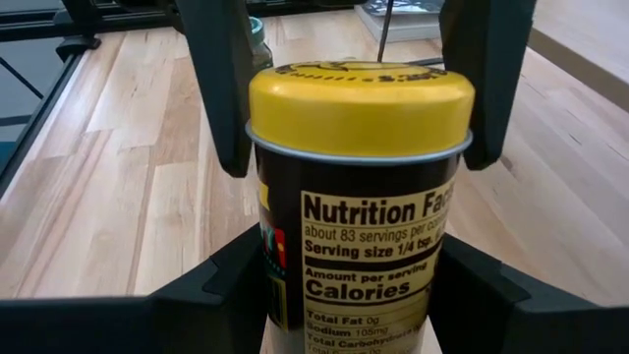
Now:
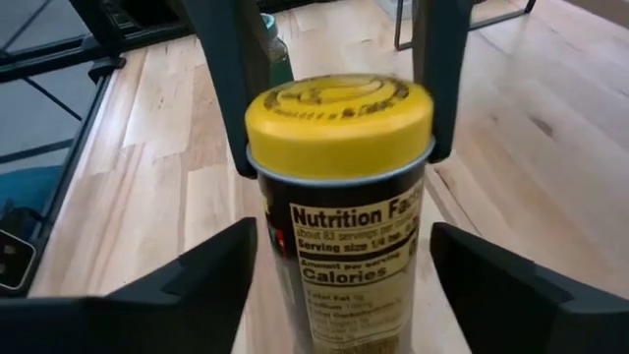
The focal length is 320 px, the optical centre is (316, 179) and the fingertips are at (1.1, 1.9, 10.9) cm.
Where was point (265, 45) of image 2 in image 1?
[251, 45]
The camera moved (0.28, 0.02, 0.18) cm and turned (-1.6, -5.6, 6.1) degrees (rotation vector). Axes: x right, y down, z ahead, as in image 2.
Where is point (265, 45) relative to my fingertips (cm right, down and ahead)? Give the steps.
In image 1: (251, 45)
Lens distortion: small
Corrected for the turn = (251, 45) rotated by (1.6, 5.6, -6.1) degrees = (268, 43)
Shift in x = 268 - 265 = 3 px, too small to triangulate
Depth by eye: about 12.8 cm
Right of the camera = (x - centre x) * depth / focal length = (265 - 316) * 12.8 / 320 = -2.0 cm
Down from the camera = (y - centre y) * depth / focal length = (45 - 179) * 12.8 / 320 = -5.4 cm
Offset = (right, down, depth) - fingertips = (-2.0, -5.4, 12.8) - (1.1, 1.9, 10.9) = (-3.1, -7.3, 1.9) cm
Between the fingers? no
